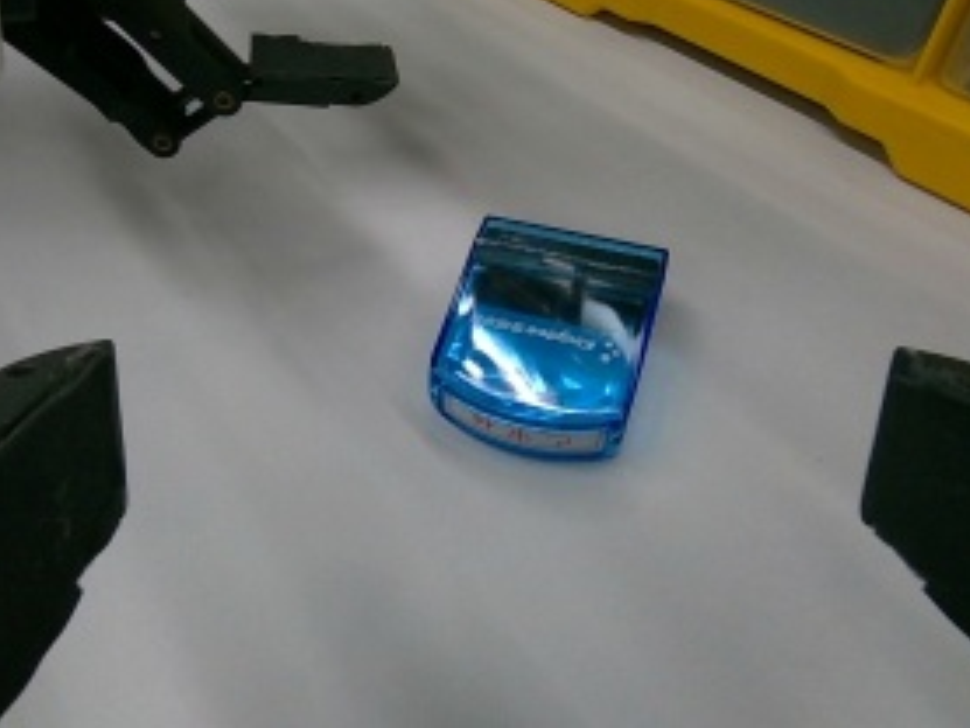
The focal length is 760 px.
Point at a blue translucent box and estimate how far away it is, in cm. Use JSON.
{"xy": [544, 341], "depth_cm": 17.9}
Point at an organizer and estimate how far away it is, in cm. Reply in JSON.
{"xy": [943, 8], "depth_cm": 21.8}
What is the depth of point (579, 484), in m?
0.175
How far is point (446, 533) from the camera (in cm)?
17.0
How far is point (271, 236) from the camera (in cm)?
24.1
